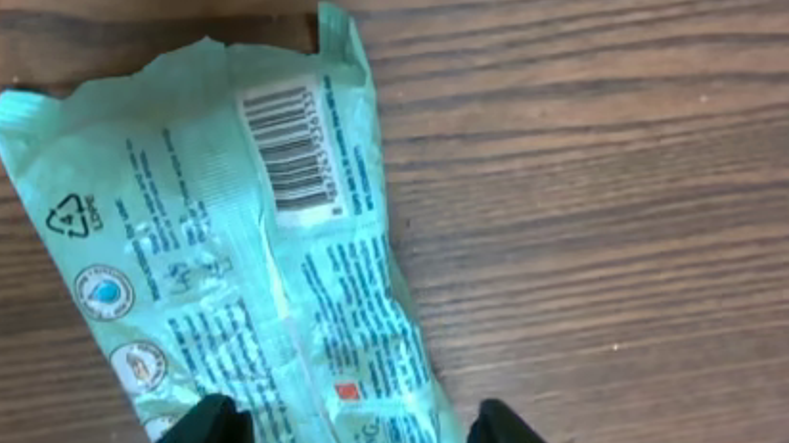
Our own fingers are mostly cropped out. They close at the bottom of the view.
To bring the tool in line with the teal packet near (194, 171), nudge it left.
